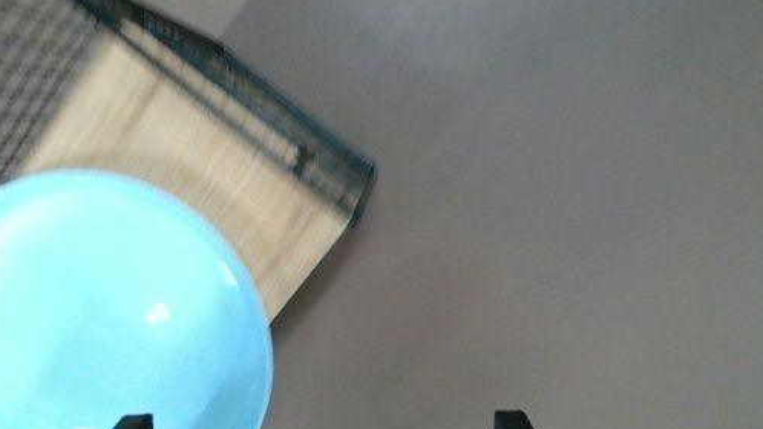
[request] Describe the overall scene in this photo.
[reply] A shiny, round, light blue dish-like object fills the lower left, overlapping a light wooden surface with a dark wire mesh edge. The rest of the view is mostly a plain grey-brown surface, and a patch of grid pattern shows at the upper left. The image is somewhat blurry, and small dark gripper tips poke in at the bottom edge.
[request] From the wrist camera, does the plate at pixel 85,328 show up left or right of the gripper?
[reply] left
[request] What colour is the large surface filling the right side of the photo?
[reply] Greyish brown
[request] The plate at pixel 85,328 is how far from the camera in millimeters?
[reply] roughly 307 mm
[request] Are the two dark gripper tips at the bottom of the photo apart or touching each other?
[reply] Apart
